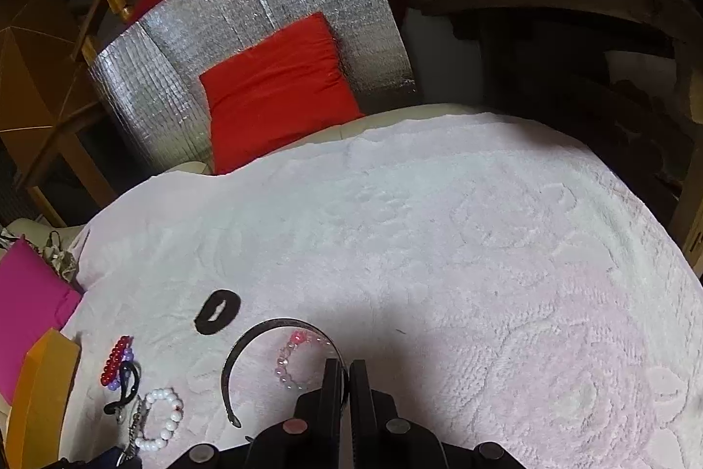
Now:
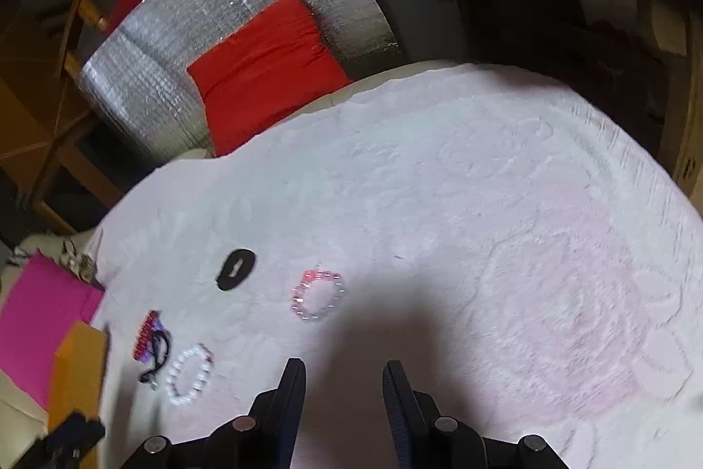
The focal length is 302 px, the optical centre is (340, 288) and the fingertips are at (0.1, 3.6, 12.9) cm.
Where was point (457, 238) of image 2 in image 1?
[468, 318]
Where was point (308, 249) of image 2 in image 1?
[298, 304]
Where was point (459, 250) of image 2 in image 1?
[470, 333]
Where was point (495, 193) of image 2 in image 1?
[513, 270]
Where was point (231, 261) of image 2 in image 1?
[214, 301]
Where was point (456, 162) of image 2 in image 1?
[474, 226]
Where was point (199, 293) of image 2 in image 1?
[175, 329]
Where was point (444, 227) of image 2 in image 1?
[454, 303]
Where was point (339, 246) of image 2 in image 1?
[334, 306]
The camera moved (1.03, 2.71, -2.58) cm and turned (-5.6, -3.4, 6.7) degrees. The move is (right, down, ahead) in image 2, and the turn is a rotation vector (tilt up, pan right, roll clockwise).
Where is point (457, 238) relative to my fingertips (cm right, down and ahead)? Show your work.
Same point in image 1: (468, 318)
Lens distortion: too large to triangulate
Depth by eye ≈ 20.3 cm
Right of the camera ≈ 8.4 cm
Down from the camera ≈ -3.6 cm
From the fingertips = (right, down, depth) − fingertips = (8.4, -3.6, 20.3) − (0.1, 3.6, 12.9) = (8.3, -7.2, 7.4) cm
Between the fingers? no
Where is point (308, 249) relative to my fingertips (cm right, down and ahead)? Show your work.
Same point in image 1: (298, 304)
Lens distortion: small
With the camera's turn undone = (298, 304) rotated by (5.6, 3.4, -6.7) degrees = (317, 278)
Shift in y = 278 − 249 = 29 px
Pixels from centre = 278 − 288 = -10 px
Depth = (focal length × move down − pixels from centre × move ahead) / shift = (302 × 2.71 − (-10) × (-2.58)) / 29 = (818.42 − 25.8) / 29 = 792.62 / 29 = 27.3 cm
Right of the camera = (x − centre x) × depth / focal length = (308 − 340) × 27.3 / 302 = -2.9 cm
Down from the camera = (y − centre y) × depth / focal length = (249 − 288) × 27.3 / 302 = -3.5 cm
From the fingertips = (right, down, depth) − fingertips = (-2.9, -3.5, 27.3) − (0.1, 3.6, 12.9) = (-3.0, -7.1, 14.4) cm
Between the fingers? no
